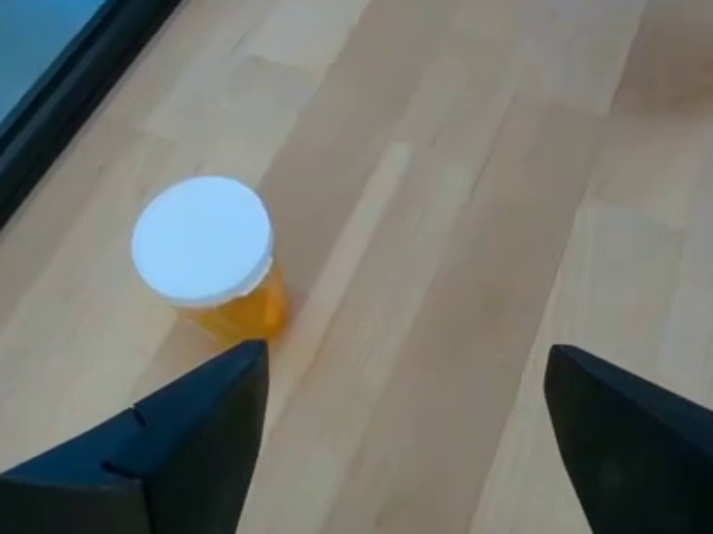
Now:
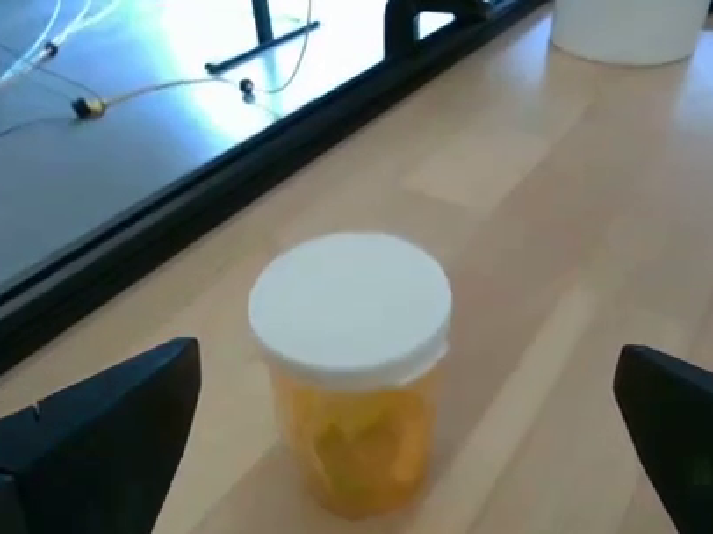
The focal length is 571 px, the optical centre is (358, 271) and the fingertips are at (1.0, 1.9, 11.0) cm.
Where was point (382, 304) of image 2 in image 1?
[224, 242]
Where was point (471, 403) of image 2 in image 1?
[314, 255]
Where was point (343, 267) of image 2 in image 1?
[194, 215]
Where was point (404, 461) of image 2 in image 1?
[266, 318]
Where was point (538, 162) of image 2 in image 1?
[365, 6]
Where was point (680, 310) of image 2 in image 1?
[469, 151]
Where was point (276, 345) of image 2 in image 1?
[163, 290]
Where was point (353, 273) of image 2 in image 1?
[202, 218]
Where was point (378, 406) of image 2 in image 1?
[236, 305]
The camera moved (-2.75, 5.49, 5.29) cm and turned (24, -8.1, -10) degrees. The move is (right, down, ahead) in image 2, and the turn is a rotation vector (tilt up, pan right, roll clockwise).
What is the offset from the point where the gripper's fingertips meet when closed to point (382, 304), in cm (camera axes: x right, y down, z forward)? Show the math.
Match in image 1: (224, 242)
Lens distortion: small
Without the rotation = (224, 242) rotated by (-24, 8.1, 10) degrees = (288, 471)
Shift in y = 471 − 304 = 167 px
Pixels from centre = 471 − 271 = 200 px
Depth = (focal length × move down − pixels from centre × move ahead) / shift = (571 × 5.49 − 200 × 5.29) / 167 = (3134.79 − 1058) / 167 = 2076.79 / 167 = 12.4 cm
Right of the camera = (x − centre x) × depth / focal length = (382 − 358) × 12.4 / 571 = 0.5 cm
Down from the camera = (y − centre y) × depth / focal length = (304 − 271) × 12.4 / 571 = 0.7 cm
From the fingertips = (right, down, depth) − fingertips = (0.5, 0.7, 12.4) − (1.0, 1.9, 11.0) = (-0.5, -1.2, 1.4) cm
Would the fingertips close on that exact spot? no
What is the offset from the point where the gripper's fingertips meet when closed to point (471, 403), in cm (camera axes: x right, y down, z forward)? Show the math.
Match in image 1: (314, 255)
Lens distortion: small
Without the rotation = (314, 255) rotated by (-24, 8.1, 10) degrees = (377, 504)
Shift in y = 504 − 403 = 101 px
Pixels from centre = 504 − 271 = 233 px
Depth = (focal length × move down − pixels from centre × move ahead) / shift = (571 × 5.49 − 233 × 5.29) / 101 = (3134.79 − 1232.57) / 101 = 1902.22 / 101 = 18.8 cm
Right of the camera = (x − centre x) × depth / focal length = (471 − 358) × 18.8 / 571 = 3.7 cm
Down from the camera = (y − centre y) × depth / focal length = (403 − 271) × 18.8 / 571 = 4.3 cm
From the fingertips = (right, down, depth) − fingertips = (3.7, 4.3, 18.8) − (1.0, 1.9, 11.0) = (2.7, 2.4, 7.8) cm
Would the fingertips close on that exact spot? no
